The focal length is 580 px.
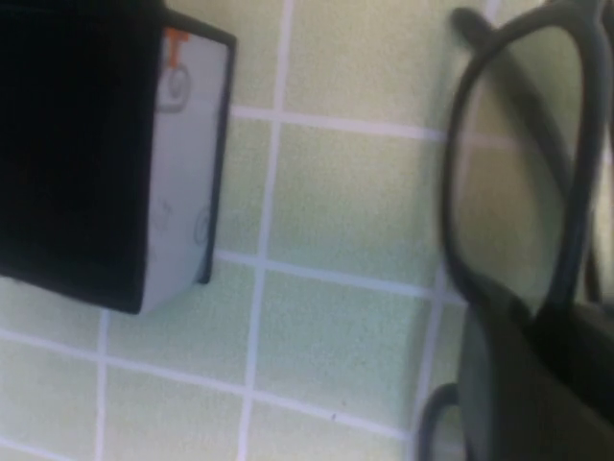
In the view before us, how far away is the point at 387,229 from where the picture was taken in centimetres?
15.1

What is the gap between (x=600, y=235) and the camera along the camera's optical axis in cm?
14.0

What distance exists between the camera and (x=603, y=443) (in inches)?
2.66

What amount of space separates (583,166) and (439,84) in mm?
39

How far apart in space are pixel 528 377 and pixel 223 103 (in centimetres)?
10.3

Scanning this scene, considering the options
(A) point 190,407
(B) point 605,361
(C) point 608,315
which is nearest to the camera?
(B) point 605,361

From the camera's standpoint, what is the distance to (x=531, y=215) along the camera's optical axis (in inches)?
5.58

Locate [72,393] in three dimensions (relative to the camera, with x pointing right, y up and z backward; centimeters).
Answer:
(-7.3, -5.1, -18.8)

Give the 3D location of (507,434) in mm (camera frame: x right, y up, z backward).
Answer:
(25, -24, -70)

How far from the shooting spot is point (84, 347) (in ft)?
0.602

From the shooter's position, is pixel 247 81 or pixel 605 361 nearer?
pixel 605 361

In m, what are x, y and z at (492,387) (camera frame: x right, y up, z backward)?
(0.028, -0.022, -0.084)

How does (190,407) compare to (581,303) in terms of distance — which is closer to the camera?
(581,303)

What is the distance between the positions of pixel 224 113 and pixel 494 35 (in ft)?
0.228

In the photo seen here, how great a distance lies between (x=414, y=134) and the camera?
0.477 feet

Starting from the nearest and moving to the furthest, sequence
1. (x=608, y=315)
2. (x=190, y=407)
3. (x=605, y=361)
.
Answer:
(x=605, y=361) → (x=608, y=315) → (x=190, y=407)

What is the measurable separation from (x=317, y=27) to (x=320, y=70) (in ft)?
0.034

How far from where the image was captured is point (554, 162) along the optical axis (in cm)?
13.4

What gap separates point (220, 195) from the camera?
162mm

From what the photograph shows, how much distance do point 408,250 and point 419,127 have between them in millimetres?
32

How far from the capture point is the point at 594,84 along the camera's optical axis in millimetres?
123
